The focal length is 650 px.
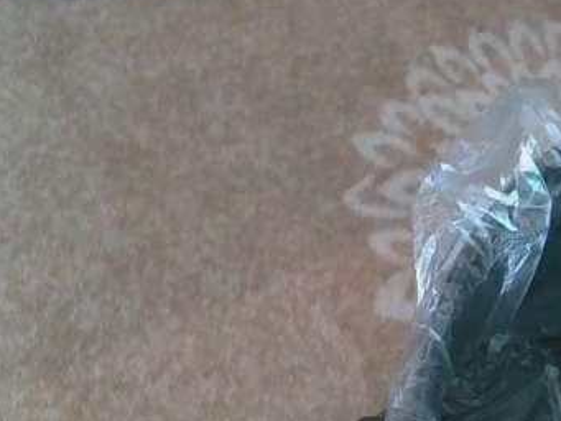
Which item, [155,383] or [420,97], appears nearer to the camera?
[155,383]

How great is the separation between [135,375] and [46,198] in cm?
16.4

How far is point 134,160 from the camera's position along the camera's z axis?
553 mm

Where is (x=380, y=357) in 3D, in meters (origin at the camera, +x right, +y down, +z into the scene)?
(0.074, 0.110, 0.470)

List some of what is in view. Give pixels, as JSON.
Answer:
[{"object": "clear bag liner", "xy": [496, 231]}]

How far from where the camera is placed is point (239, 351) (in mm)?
471

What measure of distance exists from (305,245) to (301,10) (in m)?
0.255

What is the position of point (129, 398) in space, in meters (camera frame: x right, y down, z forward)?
(-0.104, 0.131, 0.453)

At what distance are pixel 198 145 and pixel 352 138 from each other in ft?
0.431

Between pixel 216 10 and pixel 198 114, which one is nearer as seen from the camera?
pixel 198 114

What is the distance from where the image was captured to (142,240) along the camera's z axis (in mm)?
516

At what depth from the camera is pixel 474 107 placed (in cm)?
59.7

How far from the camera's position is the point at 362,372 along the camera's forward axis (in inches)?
18.26

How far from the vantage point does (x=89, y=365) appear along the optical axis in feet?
1.524

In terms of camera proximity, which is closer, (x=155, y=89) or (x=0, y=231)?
(x=0, y=231)

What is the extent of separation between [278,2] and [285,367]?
365mm

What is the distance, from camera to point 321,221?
528mm

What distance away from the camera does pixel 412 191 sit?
54.7 centimetres
